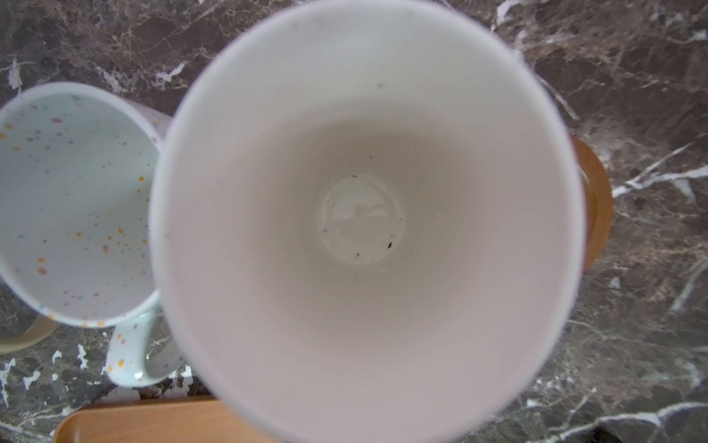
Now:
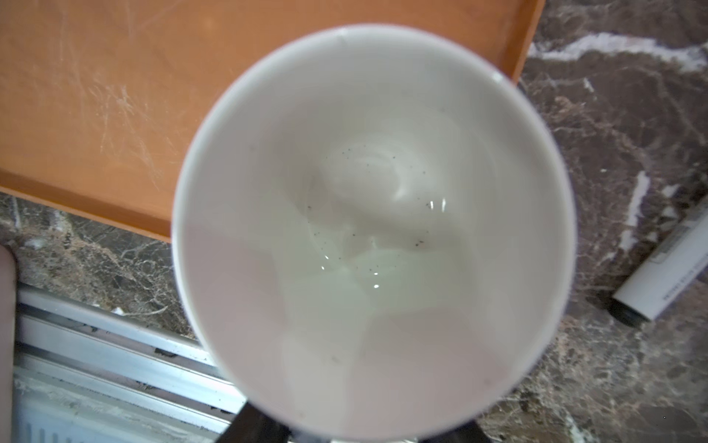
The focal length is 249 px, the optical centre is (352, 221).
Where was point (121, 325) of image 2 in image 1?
out of view
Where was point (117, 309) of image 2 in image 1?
out of view
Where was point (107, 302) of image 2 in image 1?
out of view
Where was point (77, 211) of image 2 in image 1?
out of view
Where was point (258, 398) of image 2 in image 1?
moved
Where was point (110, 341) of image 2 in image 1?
out of view
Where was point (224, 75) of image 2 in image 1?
out of view
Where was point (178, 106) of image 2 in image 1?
out of view
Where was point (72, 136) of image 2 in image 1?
out of view
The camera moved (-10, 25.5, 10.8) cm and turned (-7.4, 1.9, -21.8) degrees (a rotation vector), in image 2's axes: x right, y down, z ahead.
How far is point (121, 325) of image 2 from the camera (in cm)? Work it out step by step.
Match in image 1: out of view, so can't triangulate
Estimated depth: about 17.0 cm
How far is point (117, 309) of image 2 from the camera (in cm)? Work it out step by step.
Match in image 1: out of view, so can't triangulate
Estimated depth: about 16.8 cm
